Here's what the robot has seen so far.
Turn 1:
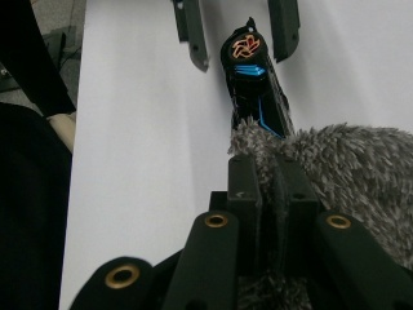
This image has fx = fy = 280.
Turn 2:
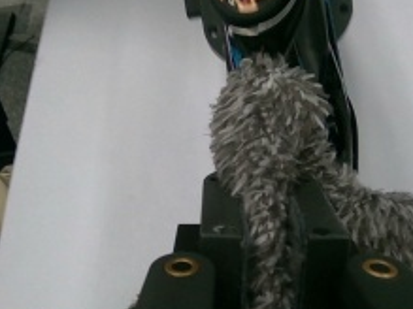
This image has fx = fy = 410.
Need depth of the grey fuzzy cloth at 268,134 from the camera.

3.8 in

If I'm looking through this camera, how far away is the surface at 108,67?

10.4 in

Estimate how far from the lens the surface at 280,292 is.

3.2 in

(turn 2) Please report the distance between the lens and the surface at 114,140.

9.1 in

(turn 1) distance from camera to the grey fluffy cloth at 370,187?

3.8 in

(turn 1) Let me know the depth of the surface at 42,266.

10.1 in

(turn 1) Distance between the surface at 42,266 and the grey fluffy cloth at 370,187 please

10.7 in

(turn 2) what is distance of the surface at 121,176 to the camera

8.6 in

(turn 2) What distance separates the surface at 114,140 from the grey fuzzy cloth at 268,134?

5.9 in

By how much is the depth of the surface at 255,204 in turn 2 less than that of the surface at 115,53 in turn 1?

7.0 in

